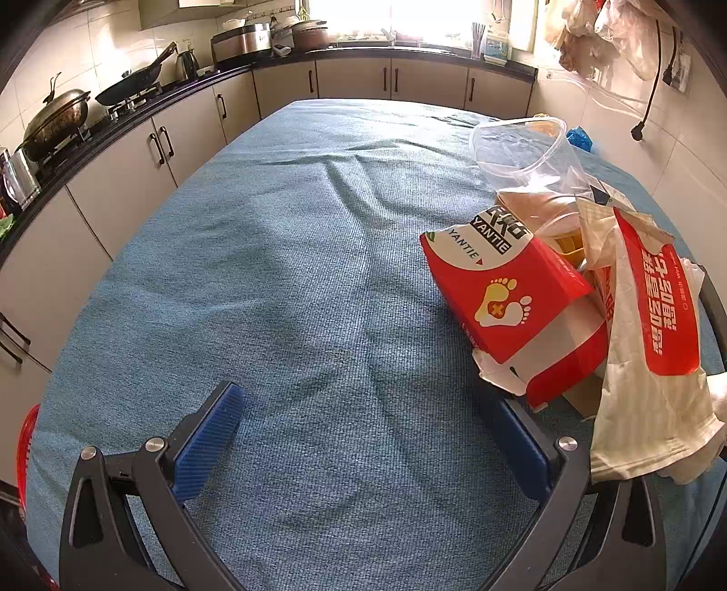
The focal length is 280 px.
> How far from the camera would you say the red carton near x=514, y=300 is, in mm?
Estimated at 100 mm.
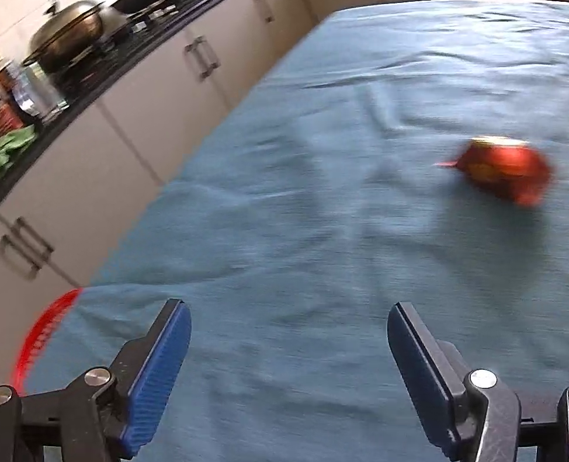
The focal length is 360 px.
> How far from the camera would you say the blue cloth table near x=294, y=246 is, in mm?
Estimated at 239 mm.
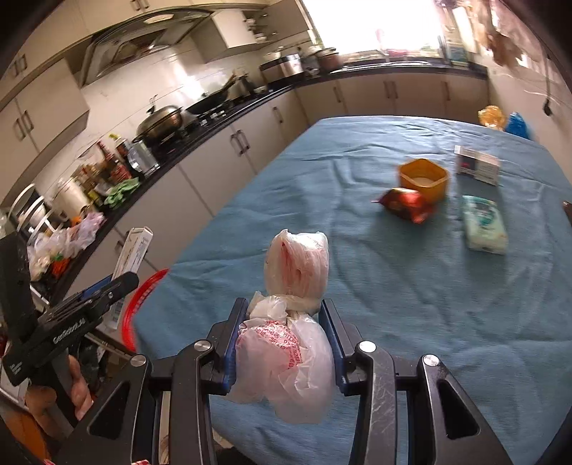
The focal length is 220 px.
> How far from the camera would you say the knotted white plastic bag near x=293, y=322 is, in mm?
Estimated at 98 mm.
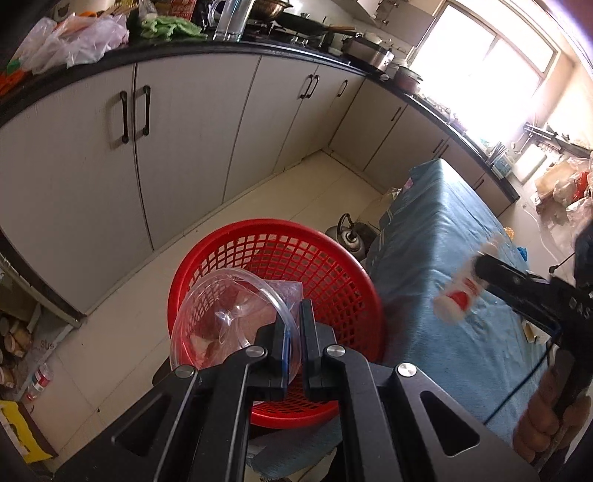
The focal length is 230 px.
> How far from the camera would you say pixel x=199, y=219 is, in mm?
Estimated at 923 mm.
